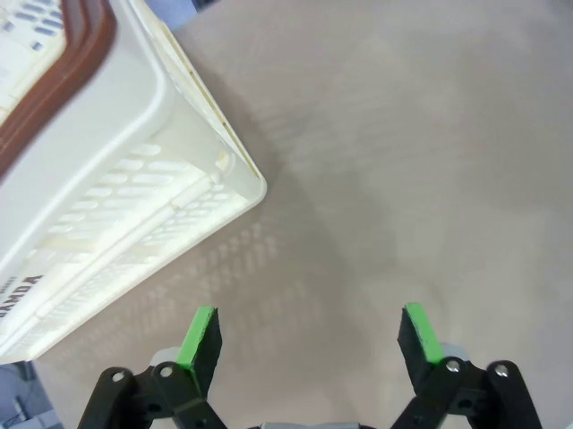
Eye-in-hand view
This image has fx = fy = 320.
How much farther off is the spot at pixel 551,130 than the spot at pixel 104,233, in inches? Roughly is fine. -> 2 inches
How far are the spot at pixel 389,406 and the spot at pixel 347,287 from each other, in inches? Roughly is fine. -> 4 inches
From this vantage point, how far off is the spot at pixel 193,200, in inches? Roughly is fine. -> 7 inches
how far between the spot at pixel 193,200 and the spot at pixel 104,233
(in inches) Roughly is fine. -> 2 inches
